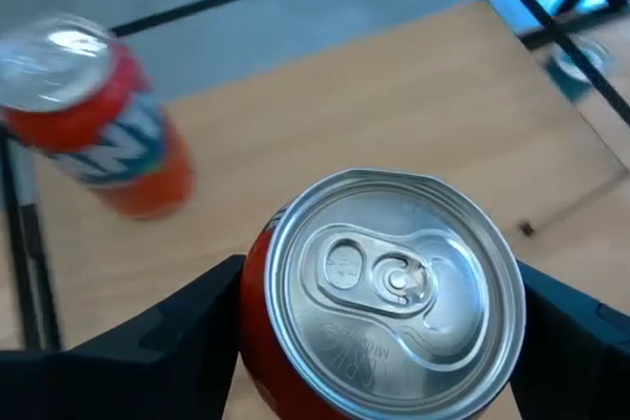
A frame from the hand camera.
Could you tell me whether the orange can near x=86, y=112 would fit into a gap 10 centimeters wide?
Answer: yes
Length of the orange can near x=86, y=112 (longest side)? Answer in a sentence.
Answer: It comes to about 12.3 centimeters.
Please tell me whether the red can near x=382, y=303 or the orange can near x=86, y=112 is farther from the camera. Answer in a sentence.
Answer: The orange can is deeper.
